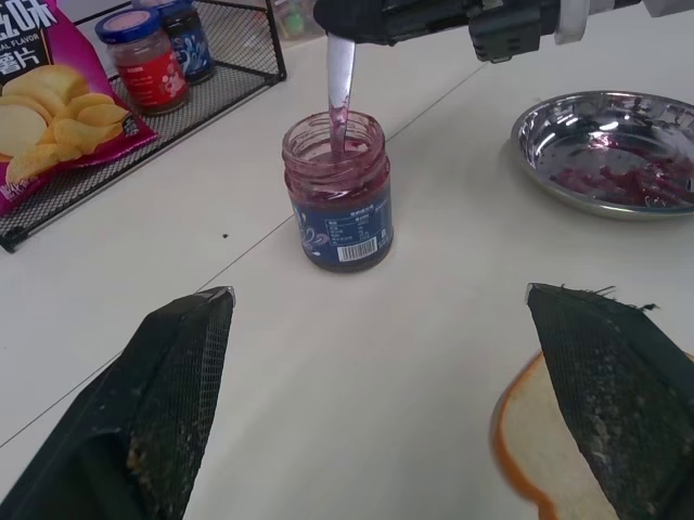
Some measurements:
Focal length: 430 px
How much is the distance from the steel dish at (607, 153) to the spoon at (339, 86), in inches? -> 8.1 in
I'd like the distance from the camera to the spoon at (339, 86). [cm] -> 21.9 cm
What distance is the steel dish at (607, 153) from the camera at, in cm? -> 30.1 cm
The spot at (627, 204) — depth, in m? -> 0.266 m
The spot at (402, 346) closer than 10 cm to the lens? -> no
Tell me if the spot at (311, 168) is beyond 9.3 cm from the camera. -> yes
